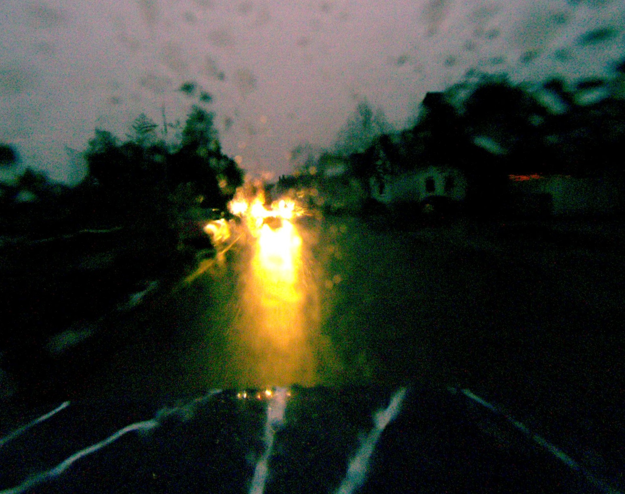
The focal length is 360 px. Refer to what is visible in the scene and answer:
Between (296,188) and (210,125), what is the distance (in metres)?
26.8

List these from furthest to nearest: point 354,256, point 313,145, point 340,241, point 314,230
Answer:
point 313,145 → point 314,230 → point 340,241 → point 354,256

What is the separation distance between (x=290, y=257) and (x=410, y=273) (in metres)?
3.90

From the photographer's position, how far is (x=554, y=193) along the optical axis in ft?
65.5

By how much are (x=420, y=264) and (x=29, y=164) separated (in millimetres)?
55472

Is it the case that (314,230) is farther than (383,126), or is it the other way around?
(383,126)

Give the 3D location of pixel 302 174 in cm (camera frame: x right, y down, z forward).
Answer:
(-219, -1558, 7596)

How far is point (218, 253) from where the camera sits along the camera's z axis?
40.4 feet

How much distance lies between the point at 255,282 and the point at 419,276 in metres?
3.70

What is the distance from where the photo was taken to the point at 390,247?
13970 mm

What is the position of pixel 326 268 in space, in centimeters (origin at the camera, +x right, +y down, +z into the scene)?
(33, 53, 945)

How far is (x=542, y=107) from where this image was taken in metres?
22.8

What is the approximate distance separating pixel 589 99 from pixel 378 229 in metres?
14.6

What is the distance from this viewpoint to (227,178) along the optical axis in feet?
125

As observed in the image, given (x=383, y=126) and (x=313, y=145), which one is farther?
(x=313, y=145)

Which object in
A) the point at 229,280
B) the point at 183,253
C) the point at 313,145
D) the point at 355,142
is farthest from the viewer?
the point at 313,145

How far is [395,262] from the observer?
34.3 ft

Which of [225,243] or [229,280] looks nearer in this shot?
[229,280]

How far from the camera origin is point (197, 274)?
28.2 ft

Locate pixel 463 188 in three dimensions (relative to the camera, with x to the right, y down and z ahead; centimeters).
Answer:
(1169, -461, 2884)

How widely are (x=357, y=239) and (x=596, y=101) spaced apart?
683 inches

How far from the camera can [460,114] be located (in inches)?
831

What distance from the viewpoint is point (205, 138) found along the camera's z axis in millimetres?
41290
